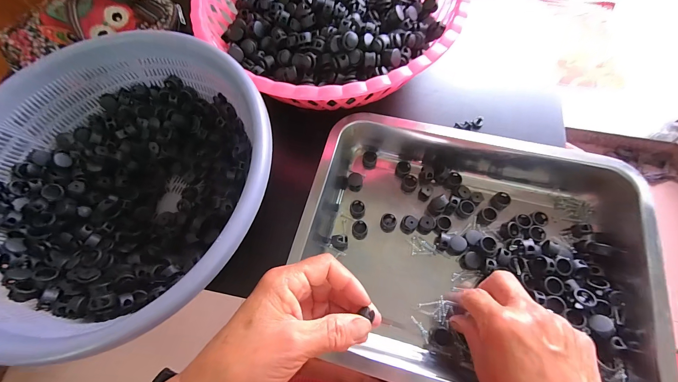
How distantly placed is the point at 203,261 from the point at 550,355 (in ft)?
0.768

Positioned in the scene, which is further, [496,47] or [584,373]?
[496,47]

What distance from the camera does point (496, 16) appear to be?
1311 millimetres

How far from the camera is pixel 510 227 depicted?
298 millimetres

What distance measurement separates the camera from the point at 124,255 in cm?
28.6

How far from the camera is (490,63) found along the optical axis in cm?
137.9

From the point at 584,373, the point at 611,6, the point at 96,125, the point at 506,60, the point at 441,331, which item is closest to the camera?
the point at 584,373

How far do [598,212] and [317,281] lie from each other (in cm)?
30.1

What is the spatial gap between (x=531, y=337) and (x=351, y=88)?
0.234 meters

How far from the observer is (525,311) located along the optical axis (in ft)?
0.662

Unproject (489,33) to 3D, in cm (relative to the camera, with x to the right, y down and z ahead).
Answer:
(68.4, -71.4, 132.9)

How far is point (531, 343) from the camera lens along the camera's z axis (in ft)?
0.614

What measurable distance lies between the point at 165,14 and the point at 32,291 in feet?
1.279

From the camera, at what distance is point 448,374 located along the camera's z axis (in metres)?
0.265

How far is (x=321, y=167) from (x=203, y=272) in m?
0.148

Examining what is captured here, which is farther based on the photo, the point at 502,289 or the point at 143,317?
the point at 502,289

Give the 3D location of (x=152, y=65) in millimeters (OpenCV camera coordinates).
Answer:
(-201, -135, 315)

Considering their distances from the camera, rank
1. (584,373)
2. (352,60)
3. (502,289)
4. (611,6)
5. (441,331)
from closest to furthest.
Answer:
(584,373), (502,289), (441,331), (352,60), (611,6)

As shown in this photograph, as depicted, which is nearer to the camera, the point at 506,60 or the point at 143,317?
the point at 143,317

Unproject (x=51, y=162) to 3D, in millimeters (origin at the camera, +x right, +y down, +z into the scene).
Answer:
(-302, -30, 307)

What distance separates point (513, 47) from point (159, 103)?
148.6 cm

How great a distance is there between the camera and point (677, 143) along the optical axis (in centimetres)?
108.2

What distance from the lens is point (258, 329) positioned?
17.9 cm
